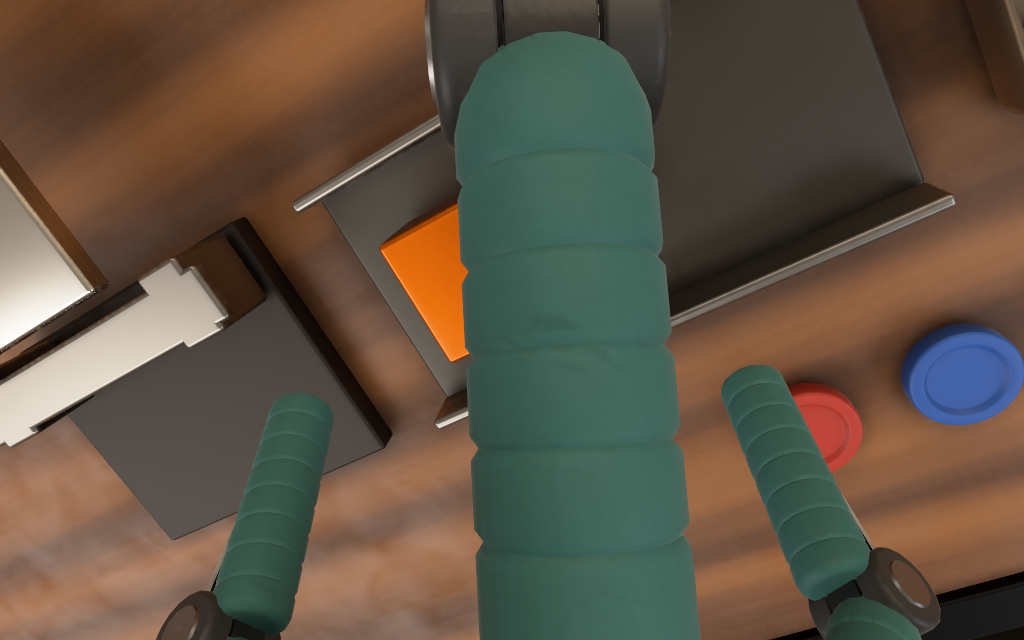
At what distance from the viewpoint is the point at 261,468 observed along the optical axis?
13.0 centimetres

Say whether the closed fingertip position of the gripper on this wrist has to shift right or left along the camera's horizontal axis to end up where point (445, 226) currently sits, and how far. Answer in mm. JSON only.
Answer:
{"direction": "left", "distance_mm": 25}

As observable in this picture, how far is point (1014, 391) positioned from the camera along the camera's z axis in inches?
10.02

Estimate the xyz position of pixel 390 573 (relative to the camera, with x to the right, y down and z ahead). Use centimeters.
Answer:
(-6.4, 13.3, 35.1)

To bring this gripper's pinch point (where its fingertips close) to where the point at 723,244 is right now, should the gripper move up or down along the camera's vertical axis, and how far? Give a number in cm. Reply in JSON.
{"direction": "up", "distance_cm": 2.3}

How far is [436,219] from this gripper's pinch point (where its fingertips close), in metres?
0.10

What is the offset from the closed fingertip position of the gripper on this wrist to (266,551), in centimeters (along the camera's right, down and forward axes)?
(-4.5, 4.6, -1.4)

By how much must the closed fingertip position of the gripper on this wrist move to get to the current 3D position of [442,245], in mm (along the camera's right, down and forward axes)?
(-26, -20, 94)

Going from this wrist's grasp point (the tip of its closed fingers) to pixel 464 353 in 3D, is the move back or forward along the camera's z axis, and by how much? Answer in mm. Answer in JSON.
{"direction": "forward", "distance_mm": 108}

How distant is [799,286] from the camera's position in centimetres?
26.3

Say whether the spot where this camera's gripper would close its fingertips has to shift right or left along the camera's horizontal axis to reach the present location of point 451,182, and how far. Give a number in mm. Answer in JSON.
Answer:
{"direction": "left", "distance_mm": 25}

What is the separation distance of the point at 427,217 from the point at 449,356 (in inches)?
1.98

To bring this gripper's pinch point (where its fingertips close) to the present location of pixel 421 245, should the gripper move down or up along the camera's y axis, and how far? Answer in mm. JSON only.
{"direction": "up", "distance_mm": 20}

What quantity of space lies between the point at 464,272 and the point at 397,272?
24 mm

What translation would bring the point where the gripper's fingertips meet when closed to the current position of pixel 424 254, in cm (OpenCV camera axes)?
(-3.2, -1.7, 9.7)

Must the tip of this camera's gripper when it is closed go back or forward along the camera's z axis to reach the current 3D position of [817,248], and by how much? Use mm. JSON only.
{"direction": "forward", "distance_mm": 95}

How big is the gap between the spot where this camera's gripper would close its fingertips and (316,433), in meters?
0.05

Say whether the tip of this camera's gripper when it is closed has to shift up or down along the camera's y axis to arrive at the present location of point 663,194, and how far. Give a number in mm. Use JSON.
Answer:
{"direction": "up", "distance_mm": 41}

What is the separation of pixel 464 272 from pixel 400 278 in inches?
0.91

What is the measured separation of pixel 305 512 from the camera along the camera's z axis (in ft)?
0.42
